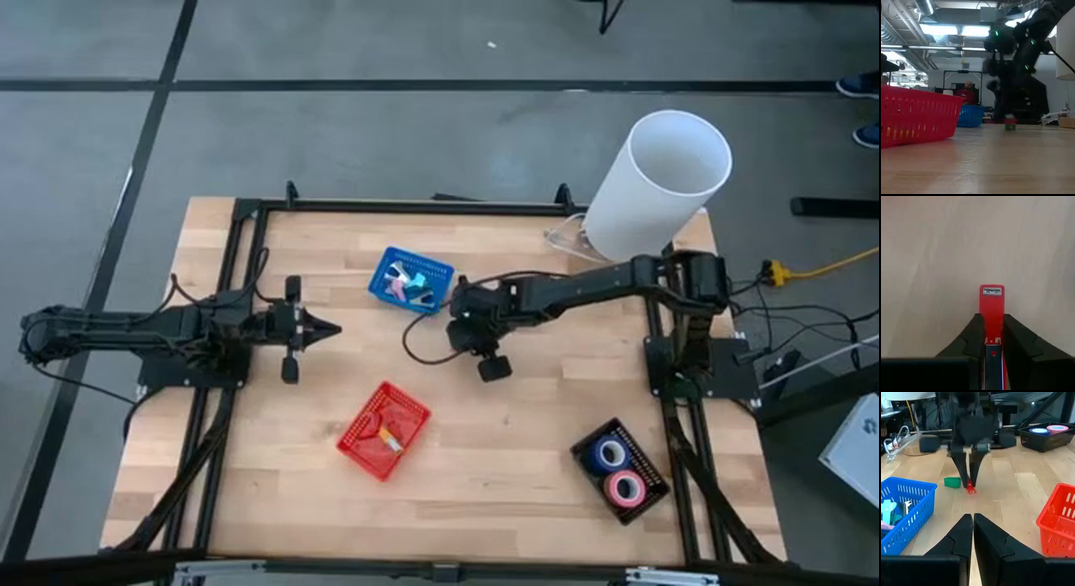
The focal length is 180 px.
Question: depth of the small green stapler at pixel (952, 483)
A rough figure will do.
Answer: 402mm.

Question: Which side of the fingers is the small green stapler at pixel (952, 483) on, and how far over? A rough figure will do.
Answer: Left 18mm.

